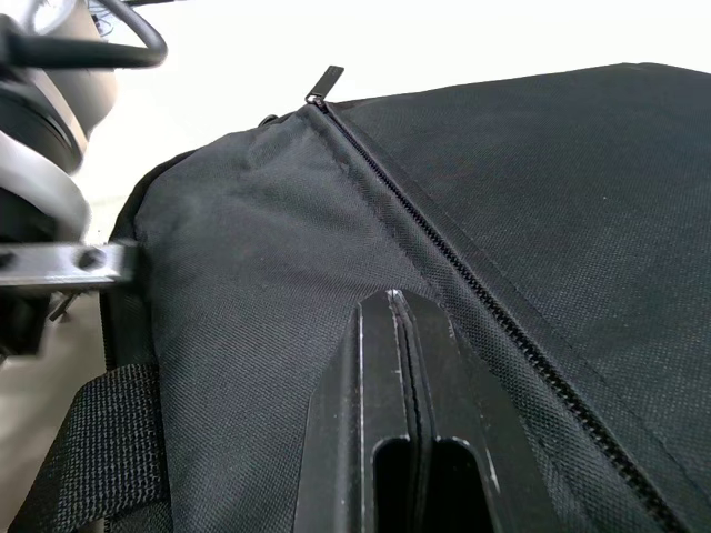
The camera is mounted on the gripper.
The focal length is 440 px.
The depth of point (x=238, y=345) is 11.0 cm.
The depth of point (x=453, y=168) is 13.8 cm.
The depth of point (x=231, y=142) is 17.8 cm.
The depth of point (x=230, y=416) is 9.8 cm.
